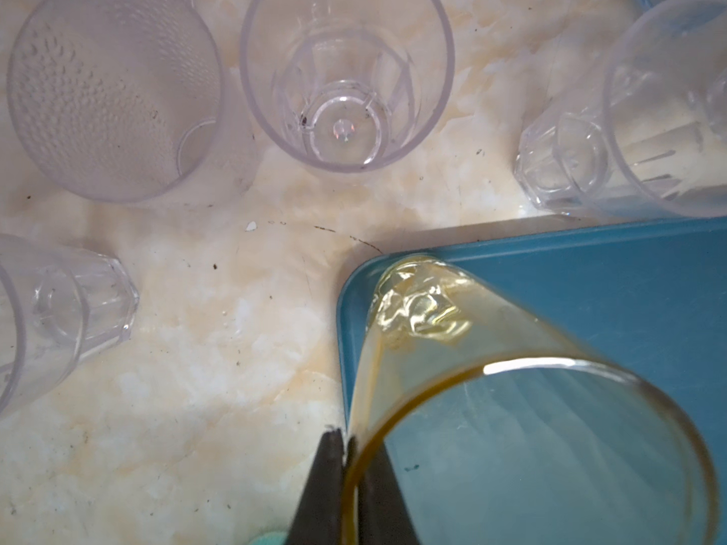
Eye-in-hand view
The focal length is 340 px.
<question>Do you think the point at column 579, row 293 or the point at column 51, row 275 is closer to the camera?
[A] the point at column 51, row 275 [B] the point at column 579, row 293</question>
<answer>A</answer>
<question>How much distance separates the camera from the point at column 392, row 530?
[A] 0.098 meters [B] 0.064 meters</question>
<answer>B</answer>
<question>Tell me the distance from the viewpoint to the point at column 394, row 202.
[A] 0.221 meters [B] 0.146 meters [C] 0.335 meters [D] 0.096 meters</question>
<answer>A</answer>
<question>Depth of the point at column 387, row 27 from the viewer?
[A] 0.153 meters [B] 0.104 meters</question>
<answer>A</answer>
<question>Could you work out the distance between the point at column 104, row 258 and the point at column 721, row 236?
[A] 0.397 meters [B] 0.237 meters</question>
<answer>A</answer>
